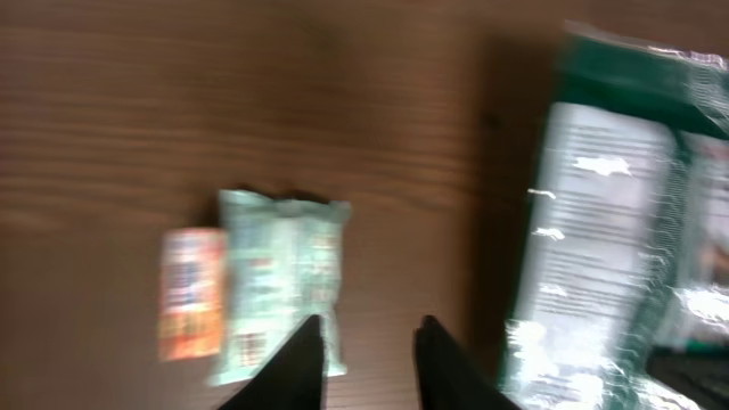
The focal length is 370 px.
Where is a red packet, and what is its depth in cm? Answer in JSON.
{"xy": [194, 251], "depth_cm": 21.6}
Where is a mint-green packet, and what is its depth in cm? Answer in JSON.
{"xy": [619, 206], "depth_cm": 21.5}
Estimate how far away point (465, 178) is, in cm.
31.7
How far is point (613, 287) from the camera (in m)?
0.214
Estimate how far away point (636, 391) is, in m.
0.215
